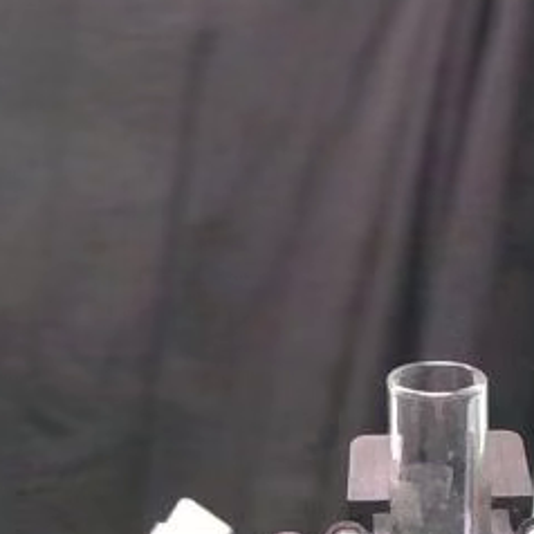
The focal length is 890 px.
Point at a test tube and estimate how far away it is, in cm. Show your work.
Pixel: (436, 413)
Opposite edges: (390, 504), (489, 500)
Size in pixels = √((489 - 390)² + (504 - 500)²) = 99 px
Real size ≈ 1.7 cm
Distance from the camera = focal length × real size / size in pixels = 890 × 1.7 / 99 = 15.3 cm
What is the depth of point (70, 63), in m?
1.266
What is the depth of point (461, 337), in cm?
96.3
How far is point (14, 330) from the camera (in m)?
1.263
